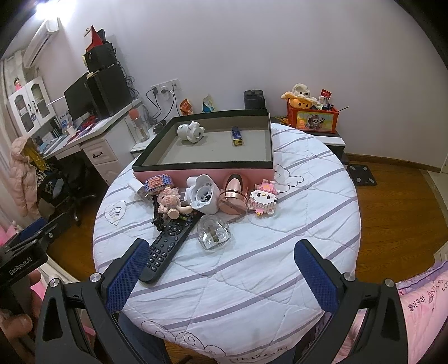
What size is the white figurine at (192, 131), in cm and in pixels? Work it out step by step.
Actual span ≈ 7.1 cm
Edges: (177, 128), (203, 134)
Span in pixels = √((203 − 177)² + (134 − 128)²) = 27 px
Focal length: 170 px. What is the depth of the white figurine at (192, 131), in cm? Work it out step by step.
Distance from the camera = focal length × actual span ÷ span in pixels = 170 × 7.1 ÷ 27 = 44.7 cm
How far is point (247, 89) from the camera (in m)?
1.062
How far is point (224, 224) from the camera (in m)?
0.262
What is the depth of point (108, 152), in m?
0.964
